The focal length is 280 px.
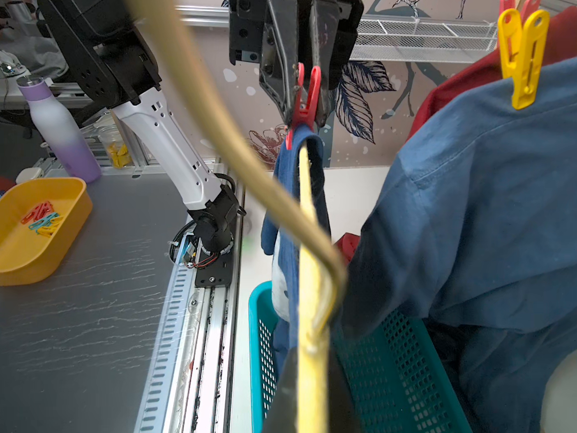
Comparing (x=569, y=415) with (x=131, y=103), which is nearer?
(x=131, y=103)

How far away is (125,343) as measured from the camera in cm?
52.2

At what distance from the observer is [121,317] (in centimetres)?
55.2

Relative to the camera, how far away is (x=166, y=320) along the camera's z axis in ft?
1.793

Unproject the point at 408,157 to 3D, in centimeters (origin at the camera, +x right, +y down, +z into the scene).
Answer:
(9.5, -4.3, 21.0)

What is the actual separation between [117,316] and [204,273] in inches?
6.53

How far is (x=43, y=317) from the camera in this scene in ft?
1.820

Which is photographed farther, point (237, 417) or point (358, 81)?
point (358, 81)

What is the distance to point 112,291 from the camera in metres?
0.586

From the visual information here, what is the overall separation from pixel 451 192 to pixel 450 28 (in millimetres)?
620

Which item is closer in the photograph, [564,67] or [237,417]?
[564,67]

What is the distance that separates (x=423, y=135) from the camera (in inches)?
7.76

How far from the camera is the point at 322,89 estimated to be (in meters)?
0.176

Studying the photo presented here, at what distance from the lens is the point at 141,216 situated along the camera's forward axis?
0.712 metres

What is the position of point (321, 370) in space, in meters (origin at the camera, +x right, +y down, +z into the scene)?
(0.008, 0.035, 0.070)

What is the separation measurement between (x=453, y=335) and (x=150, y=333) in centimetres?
53.7

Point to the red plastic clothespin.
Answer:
(307, 114)

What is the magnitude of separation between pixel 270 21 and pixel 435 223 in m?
0.193
